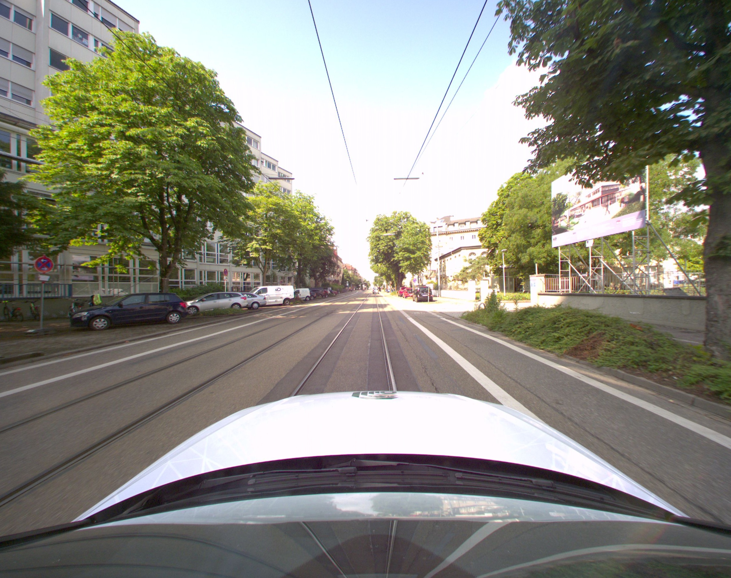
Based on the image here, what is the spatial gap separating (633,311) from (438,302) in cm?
1629

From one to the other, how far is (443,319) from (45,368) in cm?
1300

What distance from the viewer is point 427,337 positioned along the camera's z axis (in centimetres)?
831

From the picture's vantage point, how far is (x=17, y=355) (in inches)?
249

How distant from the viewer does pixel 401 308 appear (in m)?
19.6

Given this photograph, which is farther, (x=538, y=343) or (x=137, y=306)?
(x=137, y=306)

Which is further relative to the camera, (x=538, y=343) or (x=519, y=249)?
(x=519, y=249)

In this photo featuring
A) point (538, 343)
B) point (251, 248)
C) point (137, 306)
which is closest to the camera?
point (538, 343)

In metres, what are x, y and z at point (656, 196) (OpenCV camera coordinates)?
(4.91, -1.54, 4.70)

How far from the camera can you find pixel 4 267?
35.5ft

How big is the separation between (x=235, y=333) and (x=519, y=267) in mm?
32220

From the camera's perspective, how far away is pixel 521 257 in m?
26.4

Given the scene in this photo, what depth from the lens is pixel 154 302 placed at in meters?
12.9

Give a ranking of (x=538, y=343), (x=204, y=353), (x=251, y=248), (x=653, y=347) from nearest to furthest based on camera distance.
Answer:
(x=653, y=347), (x=204, y=353), (x=538, y=343), (x=251, y=248)

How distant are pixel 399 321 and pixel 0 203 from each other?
16.3 metres

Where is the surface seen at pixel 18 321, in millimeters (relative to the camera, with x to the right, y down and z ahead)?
(-17539, 1660, 13613)

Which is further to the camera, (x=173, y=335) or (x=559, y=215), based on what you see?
(x=559, y=215)

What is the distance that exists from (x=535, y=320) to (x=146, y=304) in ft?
52.3

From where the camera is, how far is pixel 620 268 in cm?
1083

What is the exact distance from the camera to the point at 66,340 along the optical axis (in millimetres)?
8905

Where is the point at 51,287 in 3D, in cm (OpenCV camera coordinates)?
(-2101, 2, 1800)

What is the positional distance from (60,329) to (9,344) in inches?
239

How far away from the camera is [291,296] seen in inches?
1082
